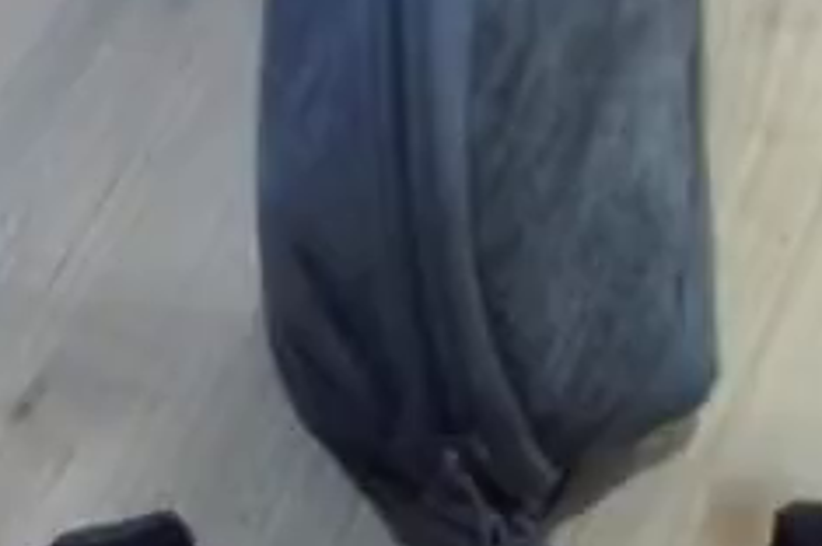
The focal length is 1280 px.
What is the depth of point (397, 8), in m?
0.161
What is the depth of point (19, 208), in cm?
24.5
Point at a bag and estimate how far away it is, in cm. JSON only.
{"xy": [477, 176], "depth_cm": 16.3}
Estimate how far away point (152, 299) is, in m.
0.240
